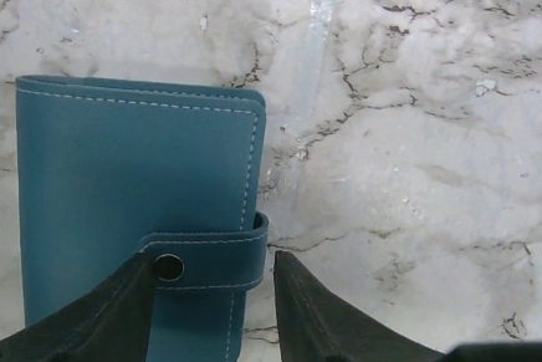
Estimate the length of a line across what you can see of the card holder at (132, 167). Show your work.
Physical size ≈ 7.8 cm
Edges: (21, 235), (266, 235)
Size in pixels = 266 - 21 = 245 px
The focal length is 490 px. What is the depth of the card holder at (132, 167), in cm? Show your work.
Distance = focal length · physical size / size in pixels = 490 · 7.8 / 245 = 15.6 cm
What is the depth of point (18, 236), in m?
0.172
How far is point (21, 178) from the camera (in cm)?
15.0
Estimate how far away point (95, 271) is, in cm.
15.6
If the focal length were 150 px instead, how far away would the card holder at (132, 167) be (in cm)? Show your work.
Distance = focal length · physical size / size in pixels = 150 · 7.8 / 245 = 4.8 cm
